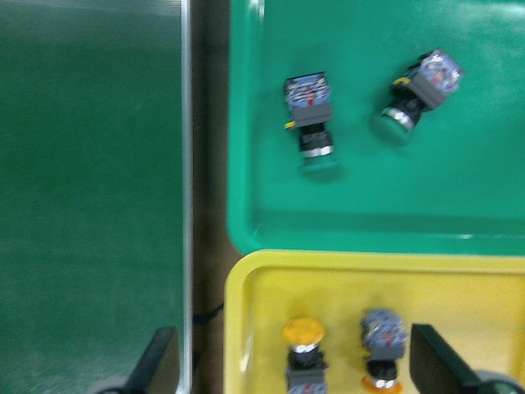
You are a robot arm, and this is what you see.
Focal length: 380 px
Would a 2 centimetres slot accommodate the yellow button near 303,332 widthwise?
no
